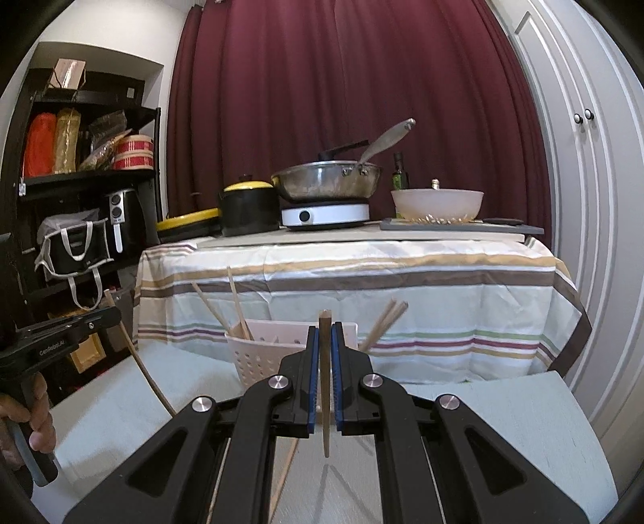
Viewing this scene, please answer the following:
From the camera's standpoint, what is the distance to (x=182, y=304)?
64.8 cm

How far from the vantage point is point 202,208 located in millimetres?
1138

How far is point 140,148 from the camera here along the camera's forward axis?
80.5 cm

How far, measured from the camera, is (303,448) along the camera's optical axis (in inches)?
11.16

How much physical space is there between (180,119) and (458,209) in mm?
1377

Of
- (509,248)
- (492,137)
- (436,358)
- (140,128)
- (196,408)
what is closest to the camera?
(196,408)

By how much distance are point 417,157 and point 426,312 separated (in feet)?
2.269

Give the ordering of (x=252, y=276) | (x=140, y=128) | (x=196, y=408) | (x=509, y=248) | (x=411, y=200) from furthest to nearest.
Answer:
(x=140, y=128)
(x=252, y=276)
(x=411, y=200)
(x=509, y=248)
(x=196, y=408)

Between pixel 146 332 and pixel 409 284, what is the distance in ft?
2.868

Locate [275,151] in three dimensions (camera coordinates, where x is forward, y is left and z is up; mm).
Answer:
(1028, 223, 556)

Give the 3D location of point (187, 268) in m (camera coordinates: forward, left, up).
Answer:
(0.623, 0.388, 0.010)

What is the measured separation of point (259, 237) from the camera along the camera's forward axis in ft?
2.085

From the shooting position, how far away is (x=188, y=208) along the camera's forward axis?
1134mm

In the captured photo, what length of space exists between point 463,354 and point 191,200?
132.8 cm

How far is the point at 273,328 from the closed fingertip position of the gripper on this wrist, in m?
0.267

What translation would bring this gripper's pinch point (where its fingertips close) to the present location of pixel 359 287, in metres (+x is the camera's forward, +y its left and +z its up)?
(0.349, -0.068, 0.006)

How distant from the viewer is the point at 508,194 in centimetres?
69.0

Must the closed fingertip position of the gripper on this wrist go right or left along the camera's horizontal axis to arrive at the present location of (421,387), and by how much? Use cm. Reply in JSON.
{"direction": "right", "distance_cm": 17.3}

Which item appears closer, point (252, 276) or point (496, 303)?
point (496, 303)

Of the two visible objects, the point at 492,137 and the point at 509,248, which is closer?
the point at 509,248

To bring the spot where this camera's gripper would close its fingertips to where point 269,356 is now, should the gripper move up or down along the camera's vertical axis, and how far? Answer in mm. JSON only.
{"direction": "down", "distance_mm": 78}

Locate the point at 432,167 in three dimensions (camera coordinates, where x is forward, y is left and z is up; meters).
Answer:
(0.849, -0.431, 0.412)

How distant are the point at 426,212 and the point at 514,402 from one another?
0.422 metres

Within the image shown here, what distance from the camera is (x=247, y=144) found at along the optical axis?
1022 mm

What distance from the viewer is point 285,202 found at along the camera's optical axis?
31.82 inches

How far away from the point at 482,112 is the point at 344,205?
0.767 meters

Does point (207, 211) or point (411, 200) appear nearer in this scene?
point (411, 200)
